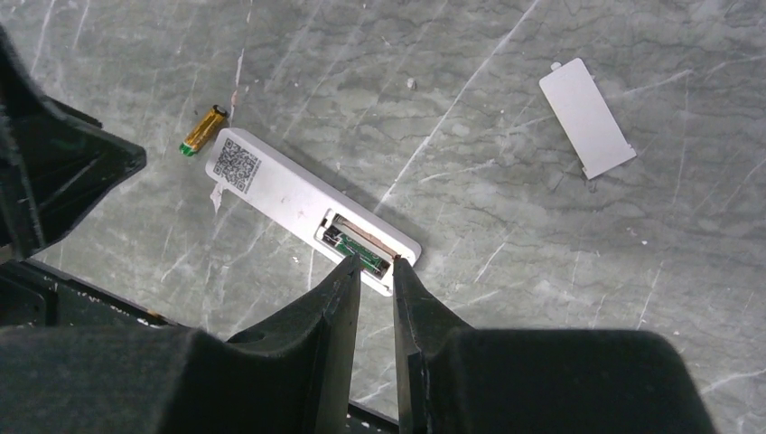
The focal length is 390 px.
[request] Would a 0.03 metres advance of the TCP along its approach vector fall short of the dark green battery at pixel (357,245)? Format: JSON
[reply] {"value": true}
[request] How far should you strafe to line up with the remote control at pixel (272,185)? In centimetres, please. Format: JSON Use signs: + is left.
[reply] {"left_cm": 6.8}
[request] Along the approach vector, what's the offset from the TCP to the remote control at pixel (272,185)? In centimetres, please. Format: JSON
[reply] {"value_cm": 9.0}
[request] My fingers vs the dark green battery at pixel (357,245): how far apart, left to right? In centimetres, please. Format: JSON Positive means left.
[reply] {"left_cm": 1.5}
